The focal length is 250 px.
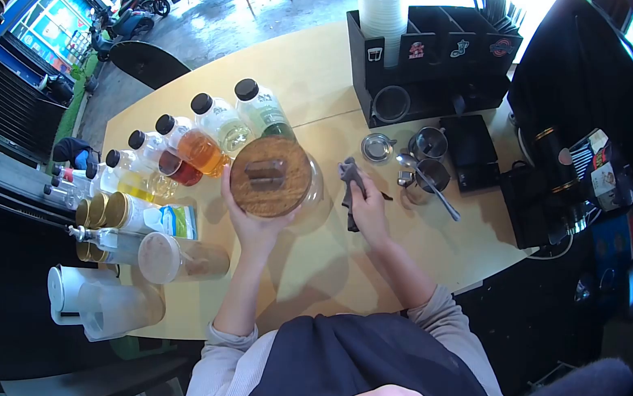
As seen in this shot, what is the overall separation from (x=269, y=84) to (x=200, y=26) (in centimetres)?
371.7

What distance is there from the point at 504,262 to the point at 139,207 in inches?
34.93

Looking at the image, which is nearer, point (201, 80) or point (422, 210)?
point (422, 210)

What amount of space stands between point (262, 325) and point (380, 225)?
347 millimetres

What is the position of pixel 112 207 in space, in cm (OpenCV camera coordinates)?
(-47.4, 2.4, 43.7)

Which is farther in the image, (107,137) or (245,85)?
(107,137)

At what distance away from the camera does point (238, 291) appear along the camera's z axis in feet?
1.233

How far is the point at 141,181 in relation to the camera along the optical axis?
0.589m

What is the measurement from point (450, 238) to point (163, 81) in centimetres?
117.6

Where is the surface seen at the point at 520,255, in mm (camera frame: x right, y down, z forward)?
(518, 142, 458)

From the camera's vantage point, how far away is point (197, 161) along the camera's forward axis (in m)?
0.548

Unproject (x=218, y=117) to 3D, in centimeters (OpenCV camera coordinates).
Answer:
(-21.4, -18.0, 50.2)

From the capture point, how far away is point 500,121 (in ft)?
1.735

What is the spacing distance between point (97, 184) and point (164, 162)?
8.60 inches

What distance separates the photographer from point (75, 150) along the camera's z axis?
5.187 feet

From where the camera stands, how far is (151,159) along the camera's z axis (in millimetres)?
500

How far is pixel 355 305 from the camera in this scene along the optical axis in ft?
1.602

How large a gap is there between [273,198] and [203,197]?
1.139 feet

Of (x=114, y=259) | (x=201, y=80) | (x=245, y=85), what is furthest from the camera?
(x=201, y=80)

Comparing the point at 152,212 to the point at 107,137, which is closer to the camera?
the point at 152,212

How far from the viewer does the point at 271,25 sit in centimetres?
255.0

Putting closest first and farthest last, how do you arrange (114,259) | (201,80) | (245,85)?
(245,85)
(114,259)
(201,80)

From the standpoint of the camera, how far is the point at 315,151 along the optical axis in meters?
0.596
